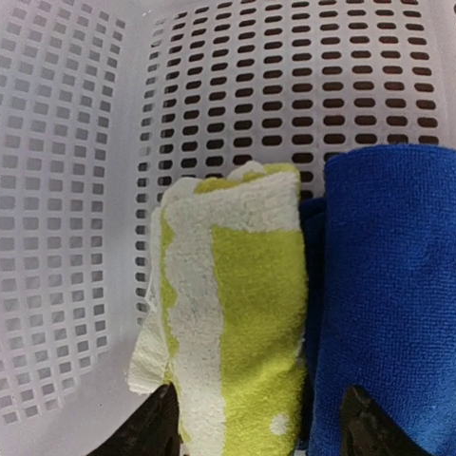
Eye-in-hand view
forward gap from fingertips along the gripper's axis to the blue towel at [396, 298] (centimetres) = 1
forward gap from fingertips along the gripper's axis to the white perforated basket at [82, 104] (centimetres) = 11
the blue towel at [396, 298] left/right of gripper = right
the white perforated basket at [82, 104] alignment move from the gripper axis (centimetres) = 11 to the left, 9 up
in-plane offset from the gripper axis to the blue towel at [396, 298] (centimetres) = 4 to the right, 3 up
